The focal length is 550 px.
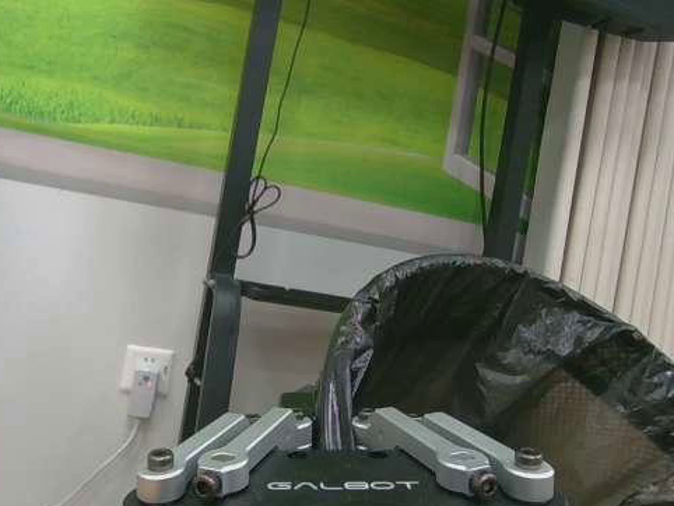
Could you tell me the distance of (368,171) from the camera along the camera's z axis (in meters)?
1.118

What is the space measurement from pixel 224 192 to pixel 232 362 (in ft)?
0.939

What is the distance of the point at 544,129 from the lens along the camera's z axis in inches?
47.11

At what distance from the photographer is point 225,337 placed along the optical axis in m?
0.768

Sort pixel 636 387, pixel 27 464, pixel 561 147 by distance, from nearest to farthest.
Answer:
pixel 636 387 < pixel 27 464 < pixel 561 147

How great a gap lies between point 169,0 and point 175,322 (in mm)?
589

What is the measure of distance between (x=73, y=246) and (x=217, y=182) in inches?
11.16

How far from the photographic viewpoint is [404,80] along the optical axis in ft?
3.744

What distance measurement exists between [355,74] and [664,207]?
67.9 cm

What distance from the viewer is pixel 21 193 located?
3.016ft

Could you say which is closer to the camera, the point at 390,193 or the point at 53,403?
the point at 53,403

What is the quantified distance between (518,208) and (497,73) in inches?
12.65

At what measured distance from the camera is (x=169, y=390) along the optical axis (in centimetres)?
99.9

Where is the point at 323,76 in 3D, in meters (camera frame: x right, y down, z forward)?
(-0.028, -0.344, 1.087)

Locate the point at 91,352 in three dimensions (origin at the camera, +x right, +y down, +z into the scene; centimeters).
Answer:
(-44.5, 18.1, 95.7)

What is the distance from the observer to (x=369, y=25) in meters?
1.115

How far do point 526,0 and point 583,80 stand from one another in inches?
8.26

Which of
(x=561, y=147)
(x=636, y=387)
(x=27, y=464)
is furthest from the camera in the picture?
(x=561, y=147)

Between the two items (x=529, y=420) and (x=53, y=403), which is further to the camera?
(x=53, y=403)

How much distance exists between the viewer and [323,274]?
3.582ft

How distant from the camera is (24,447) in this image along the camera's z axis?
3.022ft

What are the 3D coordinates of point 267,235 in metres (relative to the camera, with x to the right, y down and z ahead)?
(-0.135, -0.033, 1.057)
